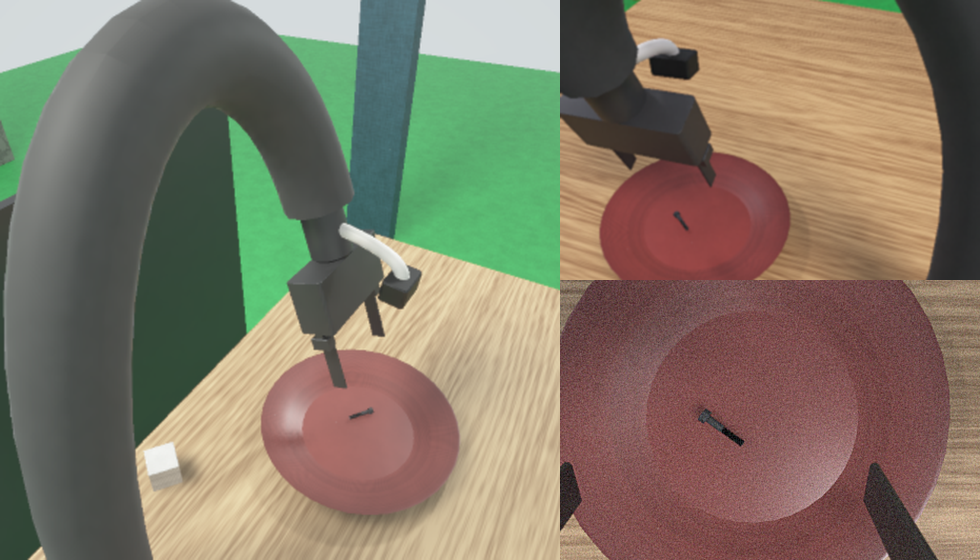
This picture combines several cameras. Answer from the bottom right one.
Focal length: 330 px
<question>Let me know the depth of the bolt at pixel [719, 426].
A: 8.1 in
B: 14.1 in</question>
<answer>A</answer>
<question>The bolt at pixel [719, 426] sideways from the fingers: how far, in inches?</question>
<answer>left: 0.4 in</answer>
